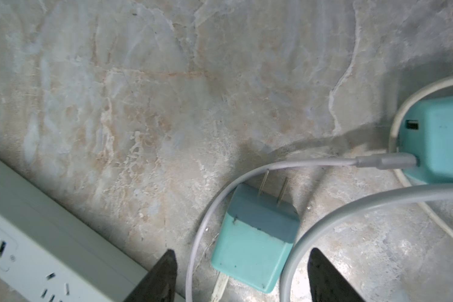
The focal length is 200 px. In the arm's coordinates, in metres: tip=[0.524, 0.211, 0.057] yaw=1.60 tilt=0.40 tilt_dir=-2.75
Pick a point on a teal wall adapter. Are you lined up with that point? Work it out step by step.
Teal wall adapter: at (260, 226)
Where the gripper would land: (245, 232)
Gap right in the picture: about 0.008 m
Gap up in the picture: about 0.004 m
Picture right, in the arm's axes = (cos(yaw), sin(yaw)) = (cos(1.60), sin(1.60)) = (-0.029, 1.000)
Picture up, in the arm's axes = (-sin(yaw), cos(yaw)) = (-1.000, -0.029)
Move = gap right * picture right + gap up * picture up = 0.008 * (-0.029, 1.000) + 0.004 * (-1.000, -0.029) = (-0.004, 0.008) m
Target = tip + move = (0.524, 0.211) + (-0.004, 0.008) = (0.520, 0.219) m
Length of the move = sqrt((-0.004)^2 + 0.008^2) = 0.009 m
Lined up (within 0.02 m)? 0.009 < 0.02, so yes
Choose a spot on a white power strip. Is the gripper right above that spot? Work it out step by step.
White power strip: at (36, 246)
Where the gripper would land: (245, 232)
Gap right in the picture: about -0.141 m
Gap up in the picture: about -0.017 m
Picture right, in the arm's axes = (cos(yaw), sin(yaw)) = (cos(1.60), sin(1.60)) = (-0.029, 1.000)
Picture up, in the arm's axes = (-sin(yaw), cos(yaw)) = (-1.000, -0.029)
Move = gap right * picture right + gap up * picture up = -0.141 * (-0.029, 1.000) + (-0.017) * (-1.000, -0.029) = (0.021, -0.141) m
Target = tip + move = (0.524, 0.211) + (0.021, -0.141) = (0.545, 0.070) m
Length of the move = sqrt(0.021^2 + (-0.141)^2) = 0.143 m
Lined up (within 0.02 m)? 0.143 >= 0.02, so no
